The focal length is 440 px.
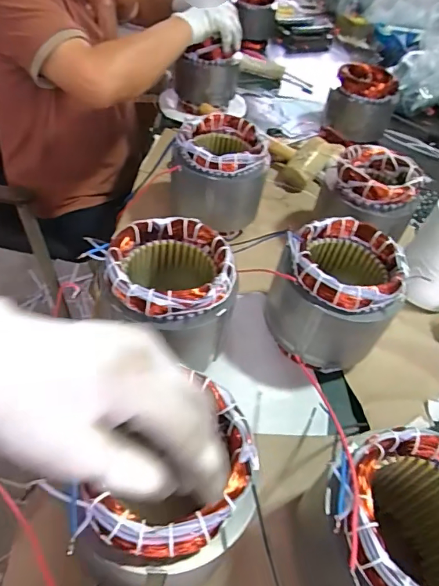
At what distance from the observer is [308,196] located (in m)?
0.886

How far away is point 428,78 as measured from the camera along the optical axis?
1314 mm

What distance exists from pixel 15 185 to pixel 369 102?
34.97 inches

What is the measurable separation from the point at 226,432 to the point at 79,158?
901mm

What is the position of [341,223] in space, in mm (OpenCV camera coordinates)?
(160, -92, 577)

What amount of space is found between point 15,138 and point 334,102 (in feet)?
2.579

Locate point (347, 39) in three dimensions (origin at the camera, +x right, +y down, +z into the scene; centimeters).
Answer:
(52.9, -104.5, 176.8)

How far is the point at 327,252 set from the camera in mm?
598

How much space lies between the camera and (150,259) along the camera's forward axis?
54.5 centimetres

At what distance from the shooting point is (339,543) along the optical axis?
345 mm

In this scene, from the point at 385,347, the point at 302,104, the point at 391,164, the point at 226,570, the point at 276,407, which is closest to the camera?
the point at 226,570

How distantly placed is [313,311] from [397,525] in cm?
23.4

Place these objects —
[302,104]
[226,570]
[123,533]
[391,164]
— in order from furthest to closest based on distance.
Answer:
[302,104]
[391,164]
[226,570]
[123,533]

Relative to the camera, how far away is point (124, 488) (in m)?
0.196

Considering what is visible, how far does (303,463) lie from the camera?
52.1 cm

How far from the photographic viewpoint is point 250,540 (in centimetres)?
45.6

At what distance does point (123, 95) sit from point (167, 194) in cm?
19.8

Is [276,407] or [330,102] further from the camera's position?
[330,102]

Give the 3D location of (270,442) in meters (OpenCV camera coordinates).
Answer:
(0.060, 0.175, 0.531)

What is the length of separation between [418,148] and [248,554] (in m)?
1.088

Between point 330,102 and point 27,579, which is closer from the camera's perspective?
point 27,579

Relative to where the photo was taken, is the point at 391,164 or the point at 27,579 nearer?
the point at 27,579

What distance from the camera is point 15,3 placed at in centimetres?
74.7
